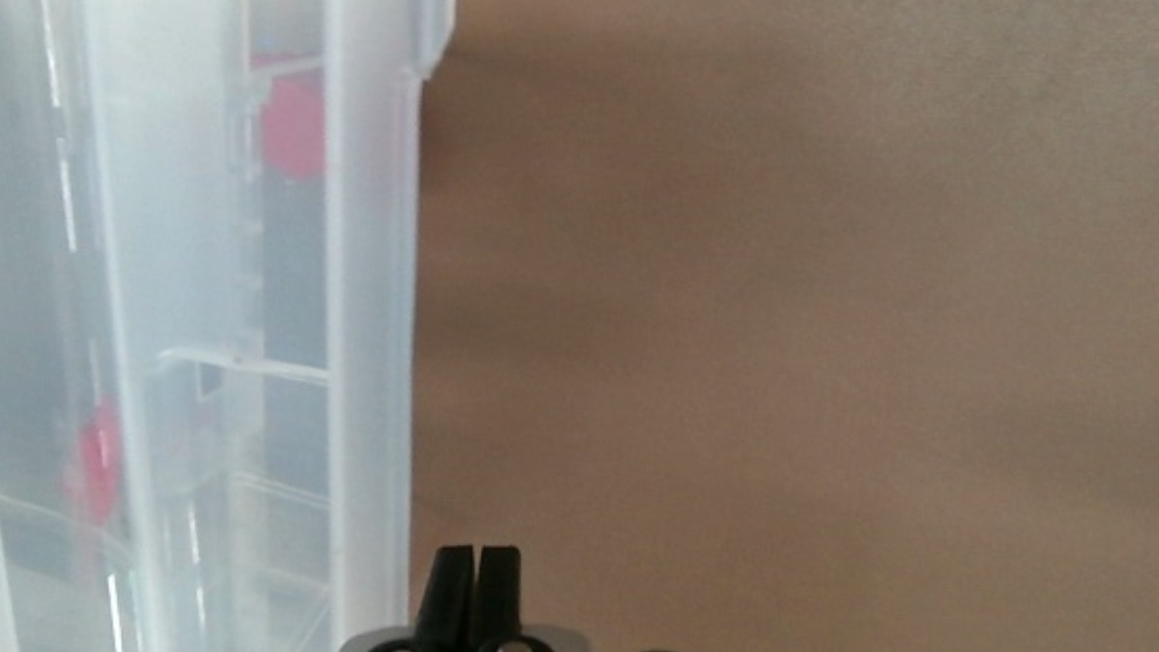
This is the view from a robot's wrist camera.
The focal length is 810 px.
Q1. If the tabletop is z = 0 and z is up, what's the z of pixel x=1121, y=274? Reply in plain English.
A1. It's 0.0 cm up.

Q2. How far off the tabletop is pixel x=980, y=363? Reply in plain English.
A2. Its height is 0.0 cm.

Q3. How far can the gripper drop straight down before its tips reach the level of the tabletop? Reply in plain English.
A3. I'd estimate 15.9 cm.

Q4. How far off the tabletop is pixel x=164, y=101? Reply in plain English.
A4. It's 13.7 cm up.

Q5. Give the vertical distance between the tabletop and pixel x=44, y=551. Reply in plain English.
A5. It's 16.7 cm up.

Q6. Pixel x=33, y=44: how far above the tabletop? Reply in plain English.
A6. It's 14.6 cm up.

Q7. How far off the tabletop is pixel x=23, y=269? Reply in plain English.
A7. It's 15.2 cm up.

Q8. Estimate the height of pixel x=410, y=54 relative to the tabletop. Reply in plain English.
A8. Its height is 11.9 cm.

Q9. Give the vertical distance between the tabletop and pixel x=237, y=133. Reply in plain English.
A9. Its height is 13.3 cm.

